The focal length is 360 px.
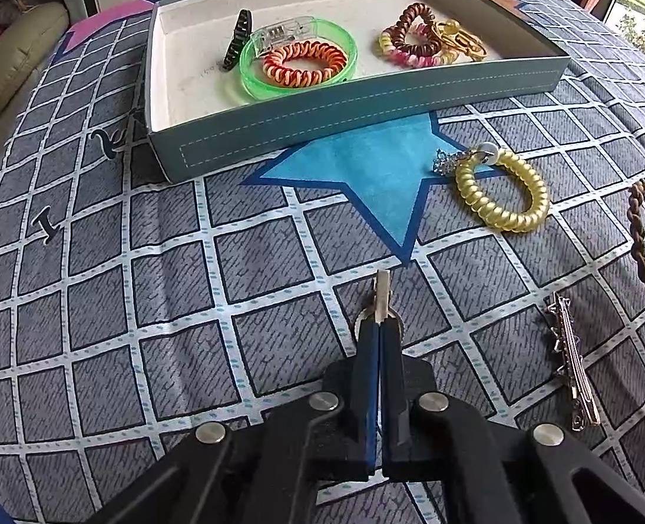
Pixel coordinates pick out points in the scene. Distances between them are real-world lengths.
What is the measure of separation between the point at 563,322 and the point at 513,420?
48 millimetres

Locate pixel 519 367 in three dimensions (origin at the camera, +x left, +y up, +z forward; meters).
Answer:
(-0.079, -0.045, 0.128)

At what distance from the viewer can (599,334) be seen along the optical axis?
132mm

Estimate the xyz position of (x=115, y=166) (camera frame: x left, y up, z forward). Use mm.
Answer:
(126, 53, 186)

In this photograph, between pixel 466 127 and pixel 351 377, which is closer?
pixel 351 377

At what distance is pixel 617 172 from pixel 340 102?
0.20m

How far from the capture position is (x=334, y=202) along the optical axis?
0.559ft

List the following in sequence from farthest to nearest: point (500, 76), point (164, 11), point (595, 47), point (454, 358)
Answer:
1. point (595, 47)
2. point (164, 11)
3. point (500, 76)
4. point (454, 358)

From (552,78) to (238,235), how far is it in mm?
250

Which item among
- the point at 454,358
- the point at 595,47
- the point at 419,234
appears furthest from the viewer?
the point at 595,47

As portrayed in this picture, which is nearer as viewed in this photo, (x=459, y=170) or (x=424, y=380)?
(x=424, y=380)

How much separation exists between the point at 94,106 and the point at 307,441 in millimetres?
279

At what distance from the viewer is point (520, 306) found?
0.14m

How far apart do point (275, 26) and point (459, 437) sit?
24.4cm

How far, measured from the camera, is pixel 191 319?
143 mm

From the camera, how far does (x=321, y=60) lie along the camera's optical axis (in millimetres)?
223

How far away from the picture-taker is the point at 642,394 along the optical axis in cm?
11.4

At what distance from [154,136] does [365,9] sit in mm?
252

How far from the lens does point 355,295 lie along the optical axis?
14.8 centimetres

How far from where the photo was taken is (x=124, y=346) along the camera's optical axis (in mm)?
137

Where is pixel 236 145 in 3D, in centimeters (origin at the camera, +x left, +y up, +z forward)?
(4.5, 5.7, 17.3)

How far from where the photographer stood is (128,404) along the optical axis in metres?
0.13

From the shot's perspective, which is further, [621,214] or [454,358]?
[621,214]
